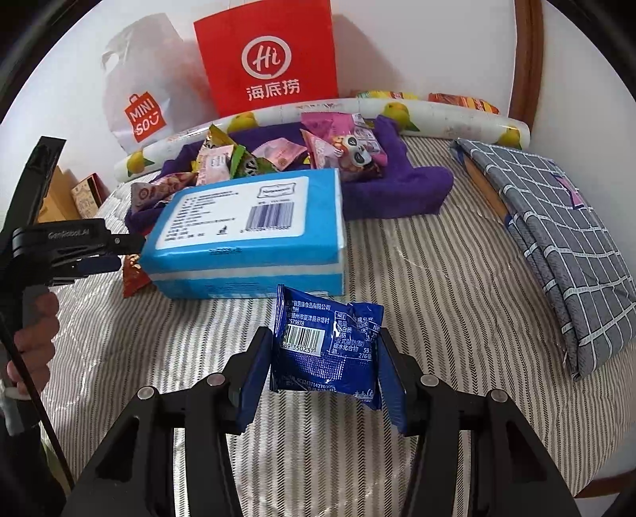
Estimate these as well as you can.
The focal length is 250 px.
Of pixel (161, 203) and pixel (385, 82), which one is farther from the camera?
pixel (385, 82)
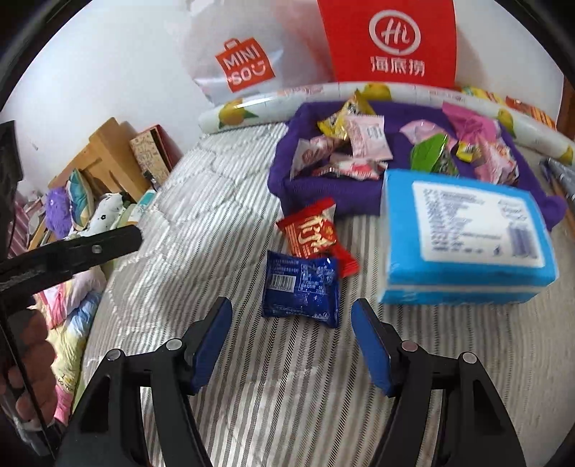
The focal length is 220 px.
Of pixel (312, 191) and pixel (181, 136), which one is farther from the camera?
pixel (181, 136)
